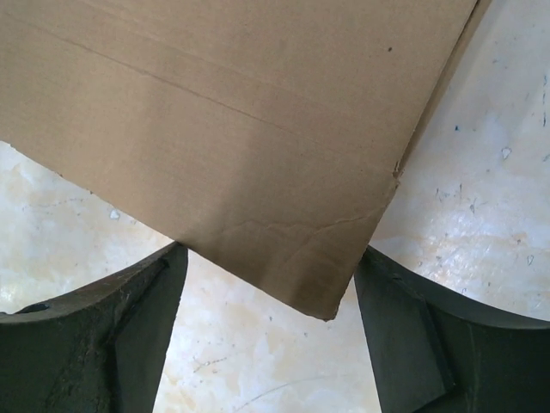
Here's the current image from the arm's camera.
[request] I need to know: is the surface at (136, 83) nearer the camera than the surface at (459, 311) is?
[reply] No
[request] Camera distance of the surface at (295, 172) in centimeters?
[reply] 12.7 cm
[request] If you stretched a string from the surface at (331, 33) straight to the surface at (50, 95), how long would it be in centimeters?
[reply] 12.8 cm
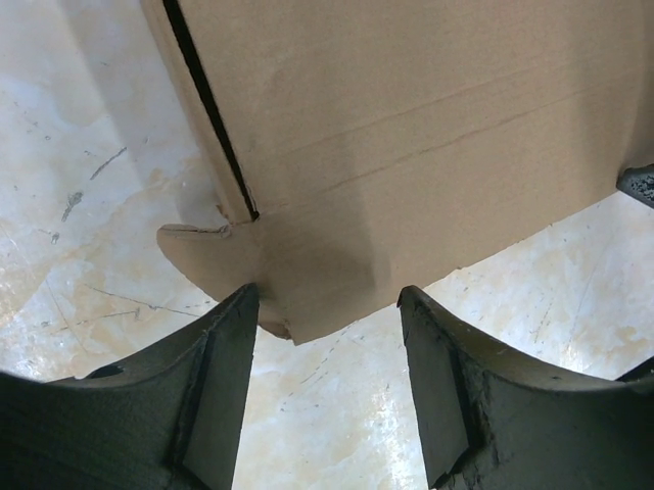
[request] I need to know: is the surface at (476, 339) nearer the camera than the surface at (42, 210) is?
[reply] Yes
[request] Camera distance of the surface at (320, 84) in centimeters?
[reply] 13.4 cm
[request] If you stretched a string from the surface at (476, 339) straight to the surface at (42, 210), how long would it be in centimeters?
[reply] 17.2 cm
